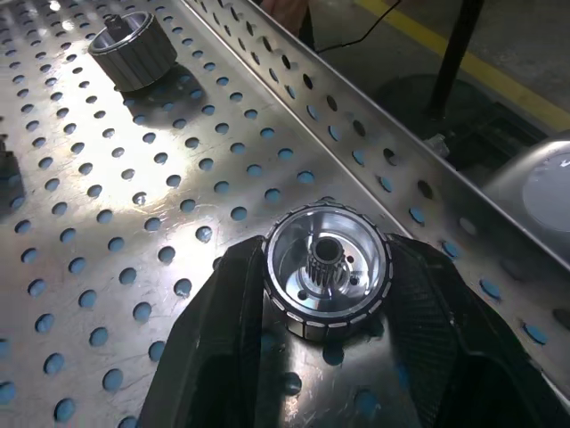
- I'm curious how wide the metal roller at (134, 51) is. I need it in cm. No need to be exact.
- around 4 cm
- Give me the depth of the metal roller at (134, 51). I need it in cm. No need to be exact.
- around 16 cm
